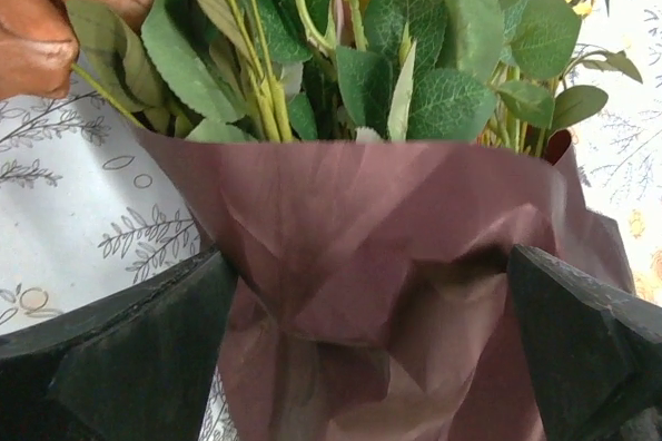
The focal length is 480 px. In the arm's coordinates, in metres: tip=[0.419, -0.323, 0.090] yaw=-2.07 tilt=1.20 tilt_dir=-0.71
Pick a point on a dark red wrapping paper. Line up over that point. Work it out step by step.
Dark red wrapping paper: at (374, 205)
Spot straight below the gripper: (373, 258)
Gap right in the image ≈ -0.014 m
Gap up in the image ≈ 0.008 m
Image right, in the arm's axes = (cos(yaw), sin(yaw)) = (cos(-2.07), sin(-2.07)) = (-0.479, -0.878)
Image up, in the arm's axes = (-sin(yaw), cos(yaw)) = (0.878, -0.479)
Move = gap right * image right + gap up * image up = -0.014 * (-0.479, -0.878) + 0.008 * (0.878, -0.479) = (0.014, 0.008) m
Target = tip + move = (0.419, -0.323) + (0.014, 0.008) = (0.433, -0.315) m
Distance to move = sqrt(0.014^2 + 0.008^2) = 0.016 m
Lined up before the move (within 0.02 m)? 0.016 < 0.02, so yes
